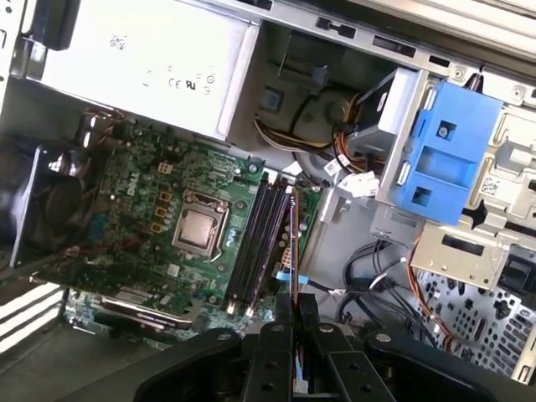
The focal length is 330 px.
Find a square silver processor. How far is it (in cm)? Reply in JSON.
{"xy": [203, 213], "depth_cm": 36.5}
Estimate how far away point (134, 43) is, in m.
0.213
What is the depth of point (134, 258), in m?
0.378
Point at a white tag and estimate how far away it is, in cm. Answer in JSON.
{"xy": [332, 167], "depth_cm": 33.8}
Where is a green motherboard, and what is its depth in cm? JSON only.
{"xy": [176, 198], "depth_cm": 36.8}
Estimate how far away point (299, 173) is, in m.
0.366
